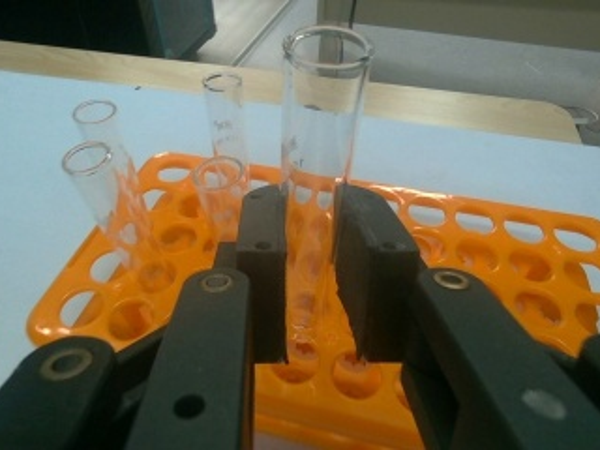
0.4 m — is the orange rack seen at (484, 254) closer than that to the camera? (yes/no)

yes

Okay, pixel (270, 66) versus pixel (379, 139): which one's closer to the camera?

pixel (379, 139)

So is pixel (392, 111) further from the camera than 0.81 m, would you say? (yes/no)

no

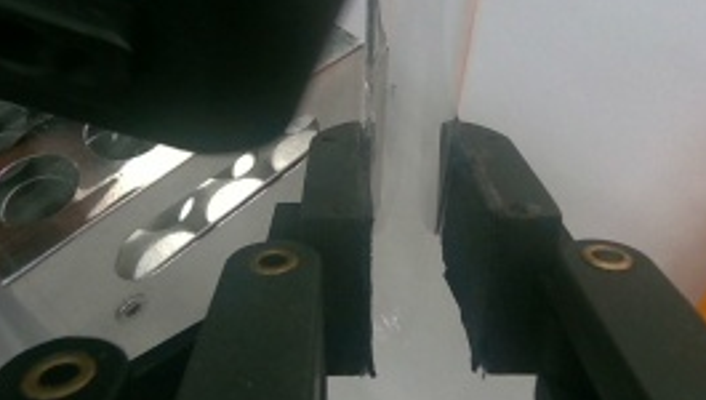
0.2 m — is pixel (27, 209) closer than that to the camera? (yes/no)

yes

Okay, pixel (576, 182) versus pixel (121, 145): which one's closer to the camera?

pixel (121, 145)

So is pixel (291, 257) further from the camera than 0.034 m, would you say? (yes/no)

yes

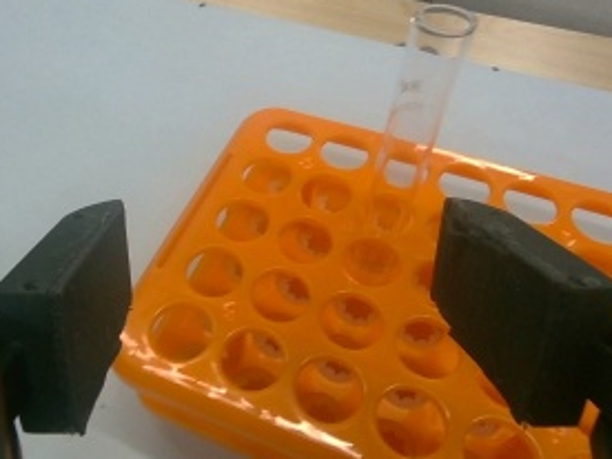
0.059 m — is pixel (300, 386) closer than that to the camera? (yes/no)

no

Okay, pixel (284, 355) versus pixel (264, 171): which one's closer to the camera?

pixel (284, 355)

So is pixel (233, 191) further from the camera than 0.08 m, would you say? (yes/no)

yes

